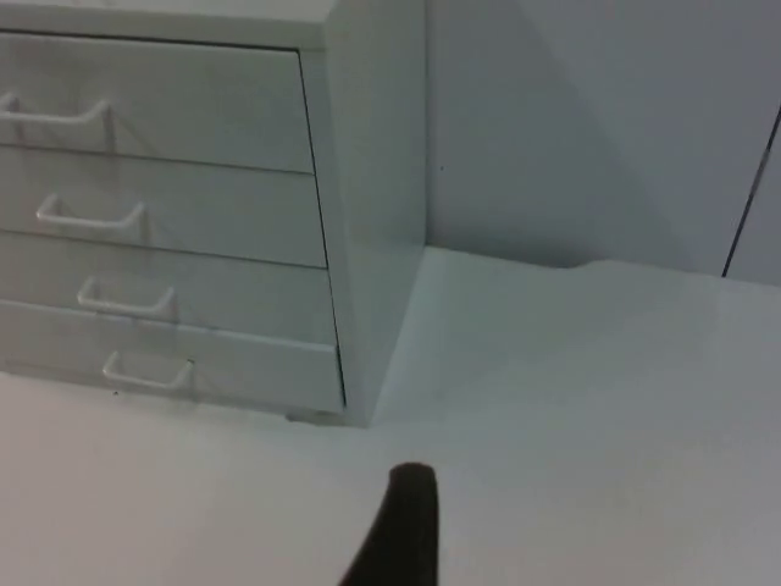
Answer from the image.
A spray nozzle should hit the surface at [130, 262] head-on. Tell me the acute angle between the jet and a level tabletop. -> approx. 0 deg
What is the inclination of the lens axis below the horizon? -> approx. 42 deg
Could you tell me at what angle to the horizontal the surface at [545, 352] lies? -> approx. 0 deg
